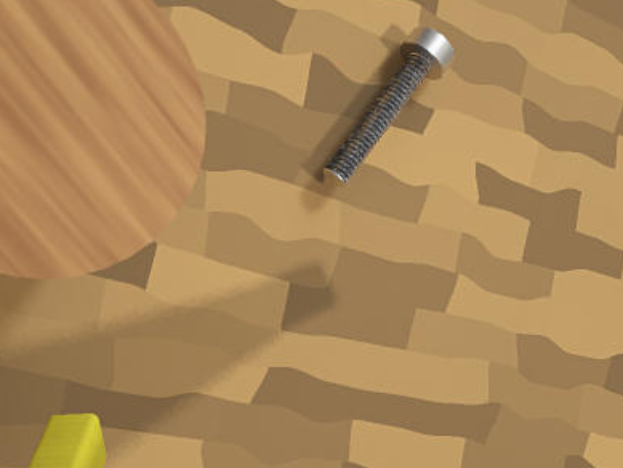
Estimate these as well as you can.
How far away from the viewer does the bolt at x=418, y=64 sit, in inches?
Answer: Roughly 7.3 inches.
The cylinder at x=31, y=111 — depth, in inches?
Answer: Roughly 3.7 inches.
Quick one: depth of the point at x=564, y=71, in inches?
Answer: Roughly 8.3 inches.
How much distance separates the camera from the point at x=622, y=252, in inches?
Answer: Roughly 8.6 inches.
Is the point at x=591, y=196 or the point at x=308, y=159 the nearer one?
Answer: The point at x=308, y=159.
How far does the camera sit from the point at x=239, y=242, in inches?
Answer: Roughly 6.9 inches.
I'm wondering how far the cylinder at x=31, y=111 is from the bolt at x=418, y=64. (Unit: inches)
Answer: Roughly 4.2 inches.
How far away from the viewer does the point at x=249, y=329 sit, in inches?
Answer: Roughly 7.0 inches.
